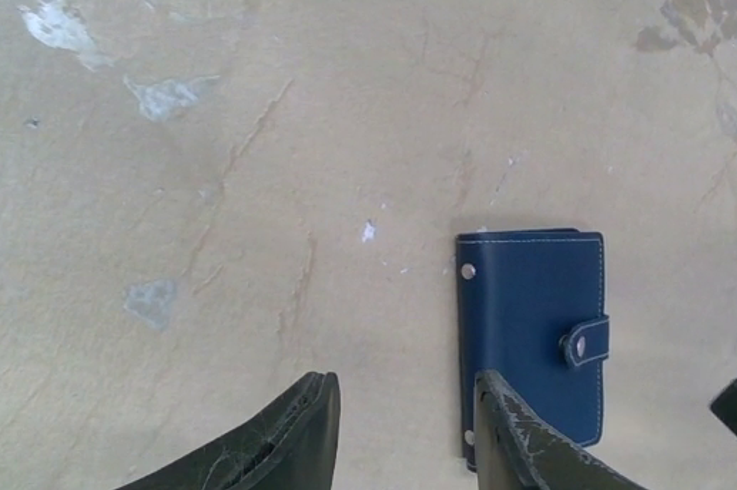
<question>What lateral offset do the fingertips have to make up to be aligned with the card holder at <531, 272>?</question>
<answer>Right: 4.9 cm.</answer>
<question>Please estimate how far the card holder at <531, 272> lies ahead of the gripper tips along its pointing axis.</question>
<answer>10.3 cm.</answer>
